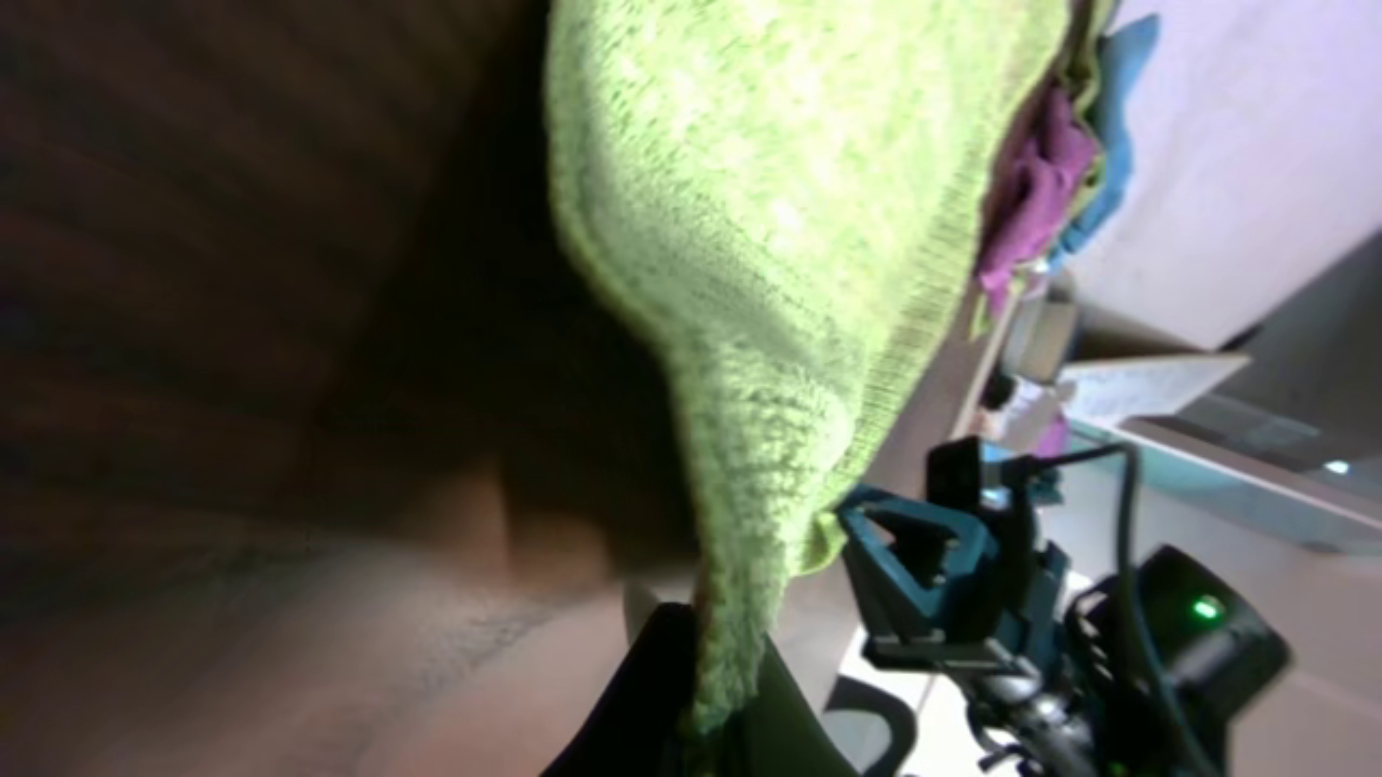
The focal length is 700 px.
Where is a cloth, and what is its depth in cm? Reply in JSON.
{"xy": [1059, 150], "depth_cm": 51.1}
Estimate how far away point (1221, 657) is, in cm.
31.8
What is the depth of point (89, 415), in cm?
5.6
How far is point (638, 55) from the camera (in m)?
0.094
